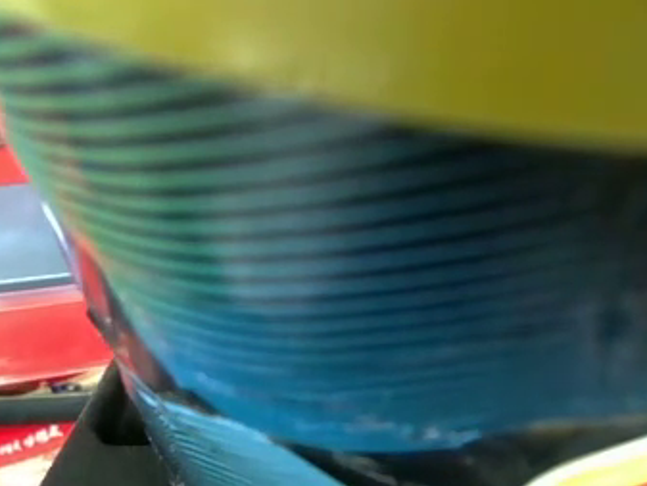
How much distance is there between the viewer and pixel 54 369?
28.6 cm

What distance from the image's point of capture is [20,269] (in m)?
0.274

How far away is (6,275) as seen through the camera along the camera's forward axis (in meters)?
0.271

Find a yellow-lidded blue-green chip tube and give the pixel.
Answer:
(413, 294)

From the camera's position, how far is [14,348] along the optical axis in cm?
27.3

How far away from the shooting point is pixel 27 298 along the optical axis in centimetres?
26.9

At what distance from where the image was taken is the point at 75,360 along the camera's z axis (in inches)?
11.34
